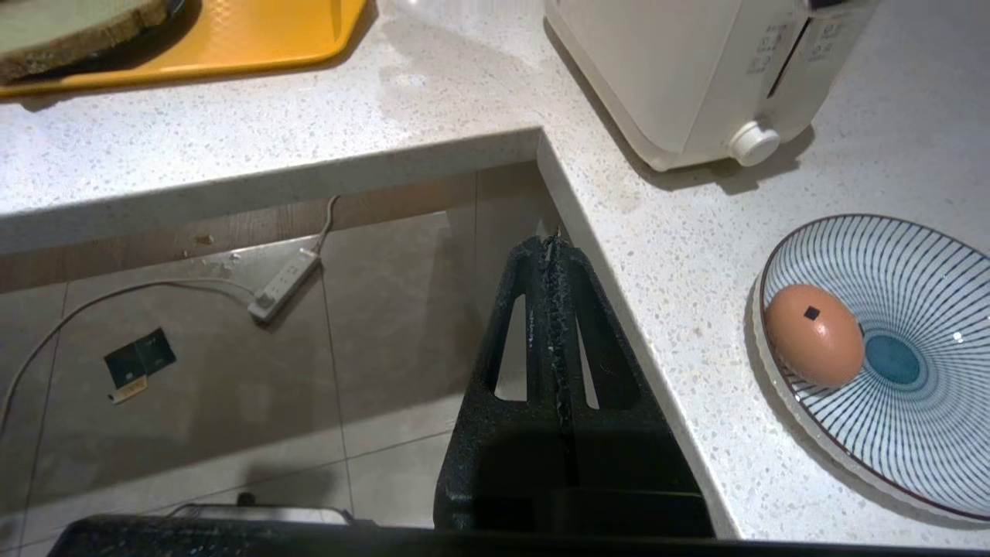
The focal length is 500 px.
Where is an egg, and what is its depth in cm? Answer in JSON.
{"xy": [813, 333], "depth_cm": 25.5}
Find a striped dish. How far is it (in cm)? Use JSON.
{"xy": [913, 309], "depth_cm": 30.6}
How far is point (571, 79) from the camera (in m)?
0.417
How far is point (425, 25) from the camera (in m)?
0.451
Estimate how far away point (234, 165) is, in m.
0.349
